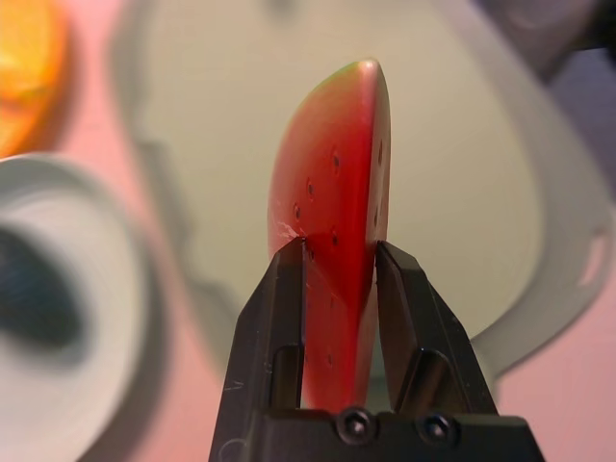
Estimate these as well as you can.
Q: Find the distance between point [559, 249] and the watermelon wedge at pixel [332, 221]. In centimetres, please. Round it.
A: approx 12 centimetres
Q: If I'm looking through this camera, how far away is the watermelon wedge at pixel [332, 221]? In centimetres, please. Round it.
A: It's 11 centimetres away.
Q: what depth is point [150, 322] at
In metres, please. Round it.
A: Roughly 0.22 metres.
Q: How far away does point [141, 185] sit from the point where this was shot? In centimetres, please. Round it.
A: Roughly 24 centimetres from the viewpoint.
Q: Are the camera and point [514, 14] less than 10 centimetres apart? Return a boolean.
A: False
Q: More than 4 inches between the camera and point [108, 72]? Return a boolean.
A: True
